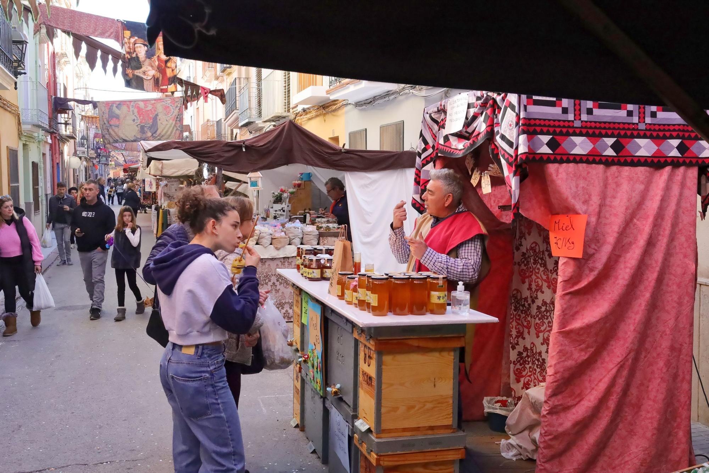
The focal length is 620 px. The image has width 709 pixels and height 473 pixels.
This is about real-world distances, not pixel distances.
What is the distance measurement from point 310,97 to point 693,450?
14076 millimetres

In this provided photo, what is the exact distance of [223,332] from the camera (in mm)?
3006

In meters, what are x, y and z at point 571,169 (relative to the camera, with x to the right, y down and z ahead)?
(1.28, -0.40, 3.65)

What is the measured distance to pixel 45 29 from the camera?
10.9 m

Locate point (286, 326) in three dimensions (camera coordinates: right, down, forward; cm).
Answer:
(-41, 54, 377)

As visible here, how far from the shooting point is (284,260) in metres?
8.87

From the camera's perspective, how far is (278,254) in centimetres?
877

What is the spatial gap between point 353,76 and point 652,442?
3145 mm

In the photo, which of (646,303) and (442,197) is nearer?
(646,303)

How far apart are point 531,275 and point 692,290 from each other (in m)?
1.49

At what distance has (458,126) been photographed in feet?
14.5

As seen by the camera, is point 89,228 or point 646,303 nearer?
point 646,303

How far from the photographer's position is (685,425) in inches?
146

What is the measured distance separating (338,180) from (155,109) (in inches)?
351

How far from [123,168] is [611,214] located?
1437 inches

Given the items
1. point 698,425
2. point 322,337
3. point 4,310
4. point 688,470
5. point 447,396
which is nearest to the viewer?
point 688,470

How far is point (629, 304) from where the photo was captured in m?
3.72

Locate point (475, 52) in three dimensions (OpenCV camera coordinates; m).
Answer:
(0.33, -0.51, 1.71)

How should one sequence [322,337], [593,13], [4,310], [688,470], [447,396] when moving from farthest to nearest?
1. [4,310]
2. [322,337]
3. [447,396]
4. [688,470]
5. [593,13]

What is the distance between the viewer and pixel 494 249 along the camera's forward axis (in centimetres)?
520

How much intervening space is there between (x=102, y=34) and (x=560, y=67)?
10728mm

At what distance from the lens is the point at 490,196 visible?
527 centimetres
